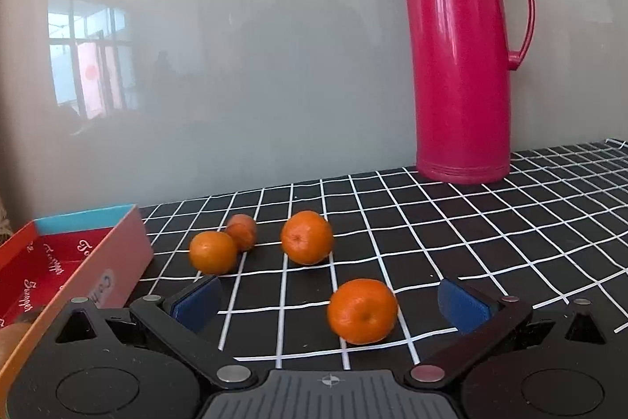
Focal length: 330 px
- Robot gripper fingers open to 2 inches: is the orange at column 361, row 311 narrow enough to fit between them?
= yes
- When the tall pink thermos jug is moved to the orange at column 361, row 311, is the motion up or down in the image?
= down
- For the tall pink thermos jug to reach the orange at column 361, row 311, which depth direction relative to the camera is needed: farther or closer?
= closer
- Horizontally, relative to the orange at column 361, row 311, is the tall pink thermos jug left or right in the picture?
= right
